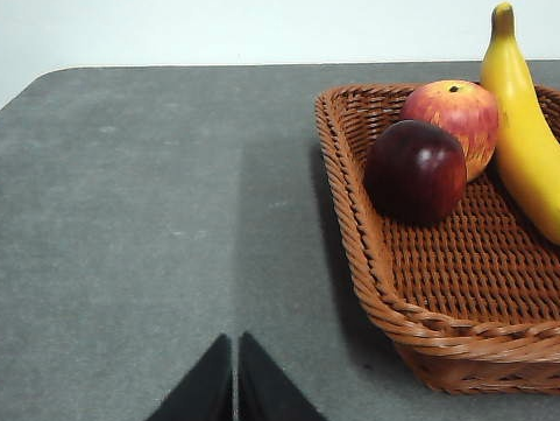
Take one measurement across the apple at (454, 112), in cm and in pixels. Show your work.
Real span ≈ 6.6 cm
Edge pixels: (425, 84), (494, 150)
Span in pixels = sqrt((494 - 425)^2 + (150 - 84)^2) = 95 px
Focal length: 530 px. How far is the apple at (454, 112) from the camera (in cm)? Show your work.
Depth = focal length * real span / span in pixels = 530 * 6.6 / 95 = 36.8 cm
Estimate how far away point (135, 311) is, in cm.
30.2
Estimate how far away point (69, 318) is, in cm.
29.8
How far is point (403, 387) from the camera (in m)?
0.254
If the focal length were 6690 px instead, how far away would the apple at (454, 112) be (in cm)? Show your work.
Depth = focal length * real span / span in pixels = 6690 * 6.6 / 95 = 464.8 cm
